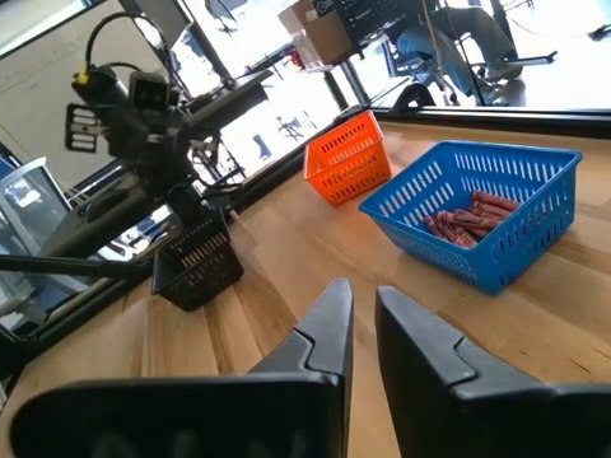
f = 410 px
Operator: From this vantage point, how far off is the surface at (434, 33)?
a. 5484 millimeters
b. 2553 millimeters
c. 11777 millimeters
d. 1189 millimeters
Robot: b
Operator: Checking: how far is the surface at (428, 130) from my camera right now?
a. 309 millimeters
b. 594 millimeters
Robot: b
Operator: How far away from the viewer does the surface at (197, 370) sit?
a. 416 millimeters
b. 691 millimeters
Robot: a
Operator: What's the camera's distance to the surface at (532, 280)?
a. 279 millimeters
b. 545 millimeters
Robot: a
